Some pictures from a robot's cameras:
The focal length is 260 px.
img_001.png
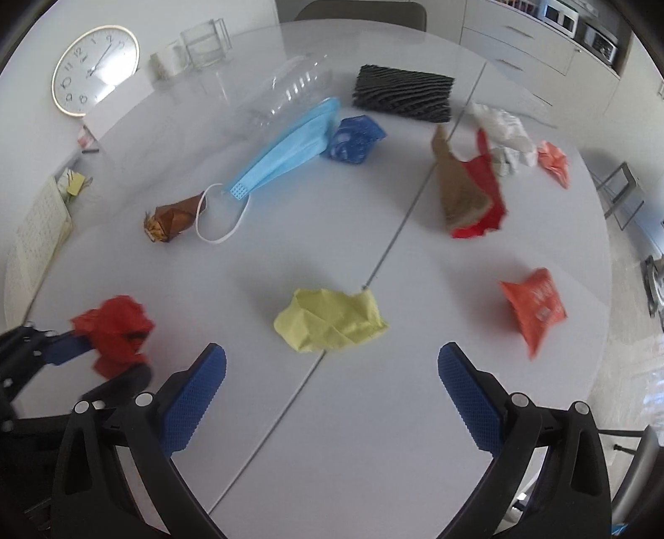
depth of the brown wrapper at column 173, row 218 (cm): 19
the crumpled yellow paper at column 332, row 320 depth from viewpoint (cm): 15
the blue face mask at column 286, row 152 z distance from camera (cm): 19
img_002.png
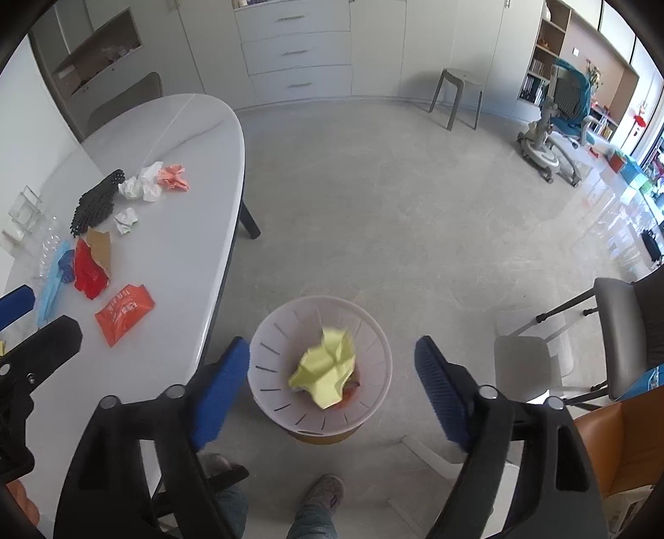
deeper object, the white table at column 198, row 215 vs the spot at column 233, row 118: spot at column 233, row 118
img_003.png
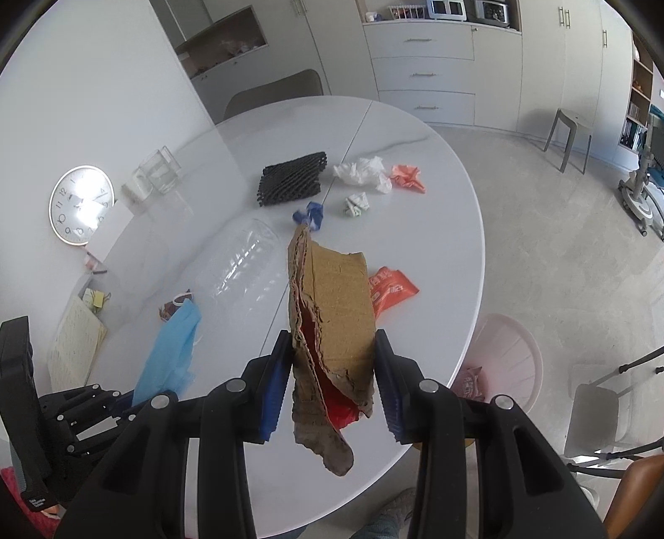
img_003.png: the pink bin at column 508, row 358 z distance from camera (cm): 47
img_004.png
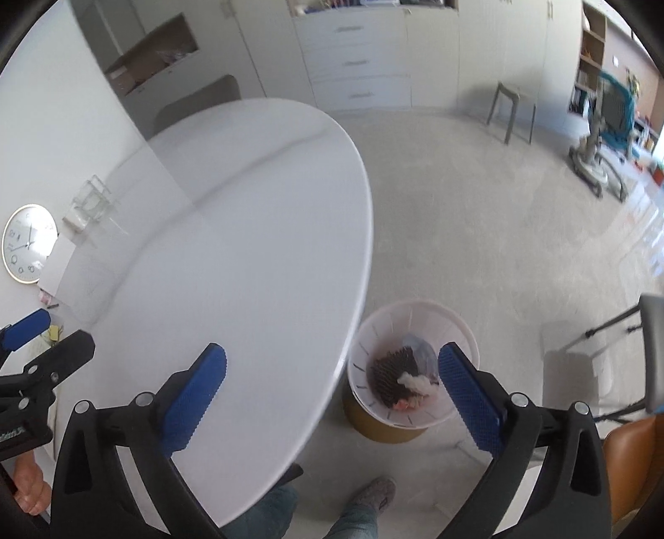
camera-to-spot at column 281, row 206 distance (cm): 37
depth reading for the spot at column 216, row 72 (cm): 153
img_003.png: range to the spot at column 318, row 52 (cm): 151
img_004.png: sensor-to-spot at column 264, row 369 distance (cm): 25
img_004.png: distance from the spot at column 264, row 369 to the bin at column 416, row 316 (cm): 37
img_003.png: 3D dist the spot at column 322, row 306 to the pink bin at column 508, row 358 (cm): 58
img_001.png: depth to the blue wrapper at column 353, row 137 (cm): 20
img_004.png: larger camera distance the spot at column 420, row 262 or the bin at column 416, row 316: spot at column 420, row 262
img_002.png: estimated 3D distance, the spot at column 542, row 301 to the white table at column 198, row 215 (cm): 142
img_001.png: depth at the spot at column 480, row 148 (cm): 17
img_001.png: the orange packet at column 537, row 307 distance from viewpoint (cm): 13
